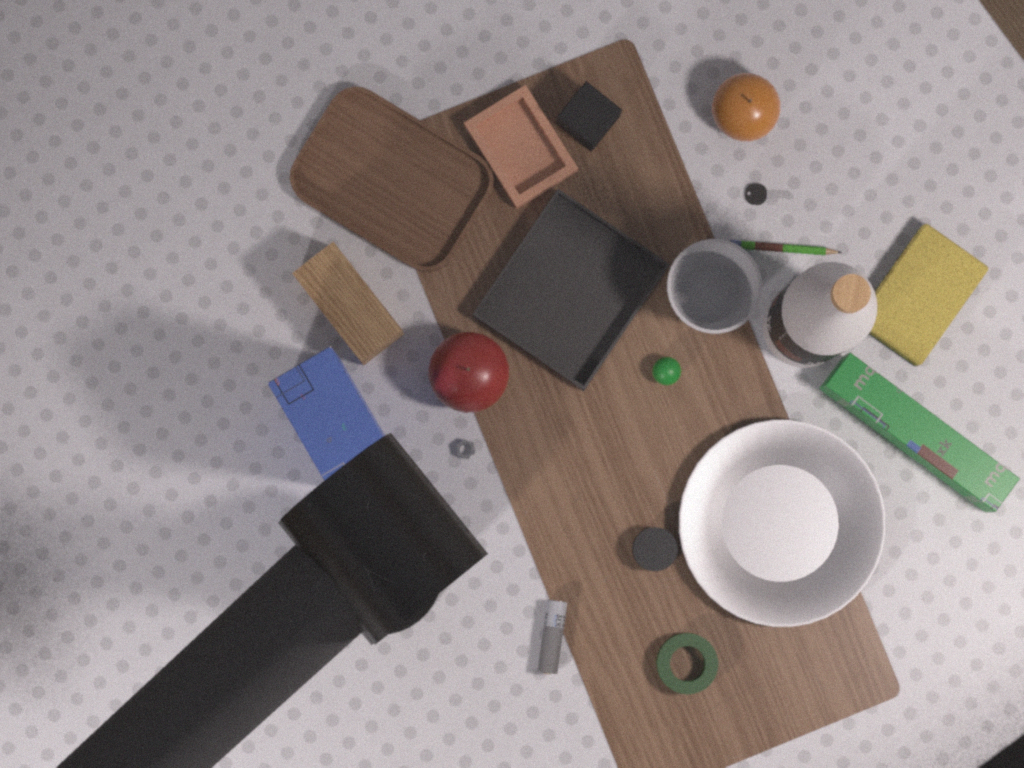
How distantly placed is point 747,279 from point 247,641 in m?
0.872

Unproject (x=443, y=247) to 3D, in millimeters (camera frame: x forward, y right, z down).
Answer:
(2278, -62, -124)

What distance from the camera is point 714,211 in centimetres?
228.6

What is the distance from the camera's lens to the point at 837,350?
209.1 centimetres

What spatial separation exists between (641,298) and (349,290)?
26.7cm

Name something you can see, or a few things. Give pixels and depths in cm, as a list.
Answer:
- cup (714, 286): 227.7 cm
- ball (666, 371): 224.9 cm

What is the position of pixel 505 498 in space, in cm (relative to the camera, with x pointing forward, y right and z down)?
(226.7, -0.6, 10.4)

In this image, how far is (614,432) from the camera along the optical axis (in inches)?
89.42

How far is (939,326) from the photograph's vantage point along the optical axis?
7.402 ft

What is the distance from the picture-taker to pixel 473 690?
2.256m

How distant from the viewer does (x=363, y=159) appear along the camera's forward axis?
2.282m

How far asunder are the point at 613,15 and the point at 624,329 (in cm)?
29.2

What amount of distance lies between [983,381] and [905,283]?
0.117 meters

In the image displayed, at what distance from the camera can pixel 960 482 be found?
2.226 meters

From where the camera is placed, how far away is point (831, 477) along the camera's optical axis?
7.423ft
